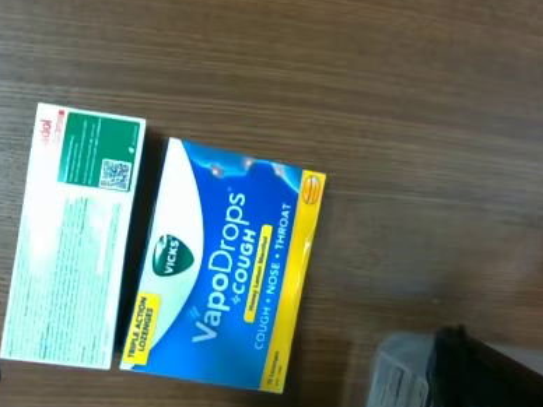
**Question:** Taking min over x of the image's centre point and the white Panadol box at pixel column 87, row 143, which would be picked, the object or the centre?
**Answer:** The object

**Question:** Suppose the image is cut in two down the middle and only the left piece is saved. Is the white Panadol box at pixel column 87, row 143 in the saved piece?
**Answer:** Yes

